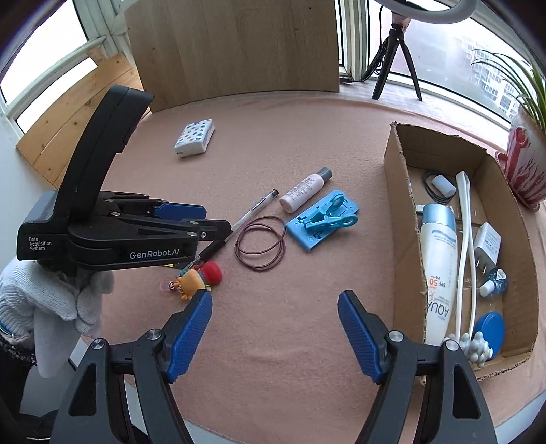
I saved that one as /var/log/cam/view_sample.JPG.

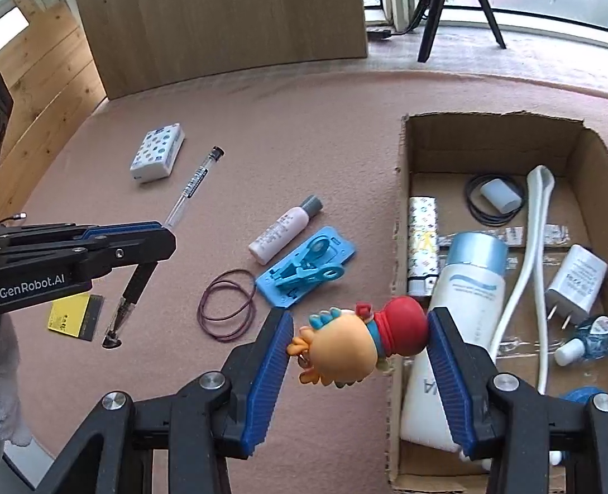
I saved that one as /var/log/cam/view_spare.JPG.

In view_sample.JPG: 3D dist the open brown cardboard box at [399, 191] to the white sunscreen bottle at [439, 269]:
3.3 in
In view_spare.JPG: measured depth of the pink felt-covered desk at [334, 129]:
13.9 in
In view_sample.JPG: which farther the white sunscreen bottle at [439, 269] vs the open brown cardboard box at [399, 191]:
the open brown cardboard box
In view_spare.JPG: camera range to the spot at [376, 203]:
11.3 in
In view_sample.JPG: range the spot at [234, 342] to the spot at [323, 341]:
3.1 in
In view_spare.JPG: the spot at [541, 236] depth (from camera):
8.1 in
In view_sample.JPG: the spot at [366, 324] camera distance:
3.2 in
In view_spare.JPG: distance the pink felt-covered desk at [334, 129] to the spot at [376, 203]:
4.4 in
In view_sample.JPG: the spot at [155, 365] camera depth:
2.2 in
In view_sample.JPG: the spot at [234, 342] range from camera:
6.7 in
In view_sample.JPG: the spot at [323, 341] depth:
6.3 in
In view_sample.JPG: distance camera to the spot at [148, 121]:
18.3 in
